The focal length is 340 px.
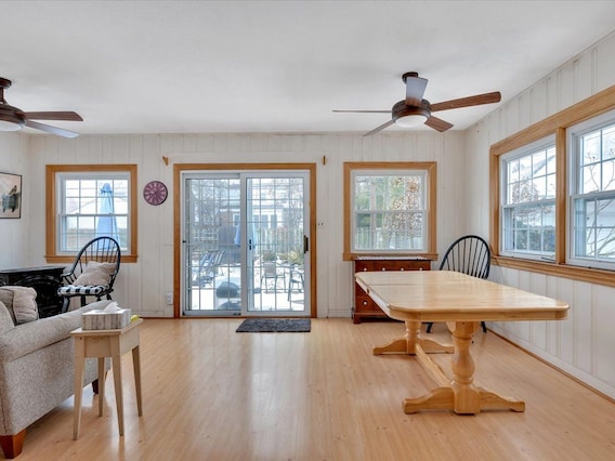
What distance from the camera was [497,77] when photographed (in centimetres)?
300

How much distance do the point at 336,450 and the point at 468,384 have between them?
0.97 meters

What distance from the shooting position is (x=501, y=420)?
6.92ft

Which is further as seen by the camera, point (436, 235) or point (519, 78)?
point (436, 235)

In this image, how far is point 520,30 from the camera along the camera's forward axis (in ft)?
7.54

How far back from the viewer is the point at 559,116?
2829mm

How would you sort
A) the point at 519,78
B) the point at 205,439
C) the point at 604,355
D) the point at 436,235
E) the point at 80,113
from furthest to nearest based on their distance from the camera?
the point at 436,235, the point at 80,113, the point at 519,78, the point at 604,355, the point at 205,439

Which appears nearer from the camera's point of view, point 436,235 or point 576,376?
point 576,376

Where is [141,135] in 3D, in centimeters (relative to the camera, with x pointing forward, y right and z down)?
(472, -226, -129)

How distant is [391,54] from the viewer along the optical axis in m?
2.60

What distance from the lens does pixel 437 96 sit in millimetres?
3397

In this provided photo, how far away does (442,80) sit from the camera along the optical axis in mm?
3039

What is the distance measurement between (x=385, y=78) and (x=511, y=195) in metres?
1.99

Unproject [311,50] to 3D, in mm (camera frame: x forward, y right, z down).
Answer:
(2547, 30, -1334)

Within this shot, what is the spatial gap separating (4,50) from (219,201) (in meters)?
2.58

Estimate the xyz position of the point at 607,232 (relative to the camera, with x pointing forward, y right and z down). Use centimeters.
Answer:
(249, 220, 1)

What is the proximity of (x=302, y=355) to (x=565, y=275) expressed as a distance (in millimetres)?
2341

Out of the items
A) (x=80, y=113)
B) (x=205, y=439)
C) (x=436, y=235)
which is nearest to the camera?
(x=205, y=439)

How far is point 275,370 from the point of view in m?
2.90

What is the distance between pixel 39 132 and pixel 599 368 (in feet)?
21.2

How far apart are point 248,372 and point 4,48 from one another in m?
3.03

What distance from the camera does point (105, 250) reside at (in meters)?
4.65

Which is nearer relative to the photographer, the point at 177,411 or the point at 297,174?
the point at 177,411
